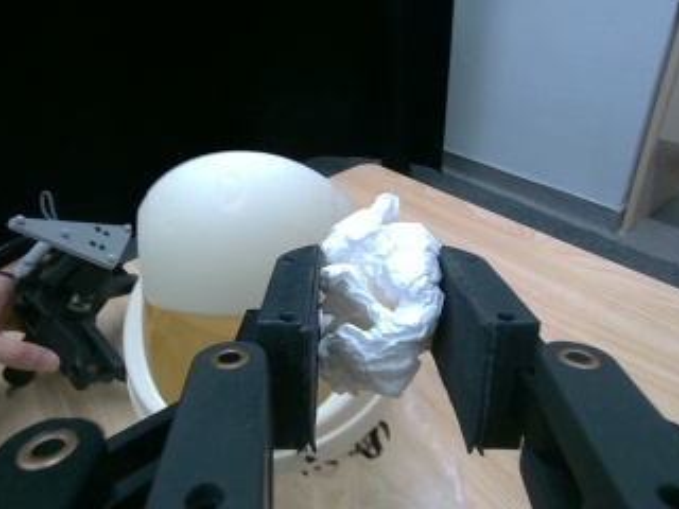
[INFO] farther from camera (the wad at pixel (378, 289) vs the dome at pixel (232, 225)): dome
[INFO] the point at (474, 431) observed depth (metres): 0.079
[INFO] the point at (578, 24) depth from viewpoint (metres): 1.356
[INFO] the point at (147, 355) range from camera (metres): 0.204
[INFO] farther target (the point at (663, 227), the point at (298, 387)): point at (663, 227)
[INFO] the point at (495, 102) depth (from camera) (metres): 1.677
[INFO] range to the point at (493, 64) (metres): 1.615
